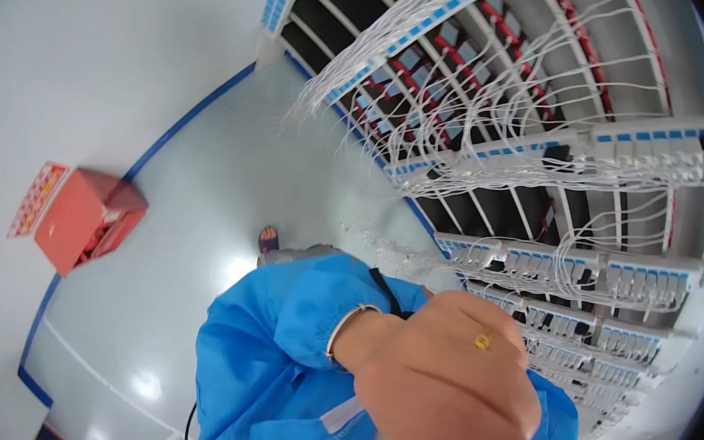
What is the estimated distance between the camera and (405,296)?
0.521 meters

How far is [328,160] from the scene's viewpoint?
1259 millimetres

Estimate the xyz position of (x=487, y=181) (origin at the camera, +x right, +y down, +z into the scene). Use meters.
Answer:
(0.322, -0.087, 0.577)

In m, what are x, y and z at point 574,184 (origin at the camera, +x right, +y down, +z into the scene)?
(0.404, -0.058, 0.363)

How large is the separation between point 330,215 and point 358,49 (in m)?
0.942

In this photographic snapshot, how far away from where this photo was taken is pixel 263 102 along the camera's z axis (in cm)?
114.7

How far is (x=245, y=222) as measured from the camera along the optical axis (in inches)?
47.55

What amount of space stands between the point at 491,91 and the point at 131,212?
1279mm

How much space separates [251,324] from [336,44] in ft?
2.656

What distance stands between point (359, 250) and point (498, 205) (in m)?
0.812

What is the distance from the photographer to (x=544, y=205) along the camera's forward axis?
2.497ft

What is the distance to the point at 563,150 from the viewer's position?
16.85 inches

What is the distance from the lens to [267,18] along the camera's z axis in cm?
69.3

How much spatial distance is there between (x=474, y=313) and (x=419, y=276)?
1565mm

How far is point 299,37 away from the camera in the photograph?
817mm

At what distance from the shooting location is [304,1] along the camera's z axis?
0.637 m

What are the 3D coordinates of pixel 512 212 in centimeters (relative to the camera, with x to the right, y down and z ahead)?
(58.5, -2.3, 86.0)
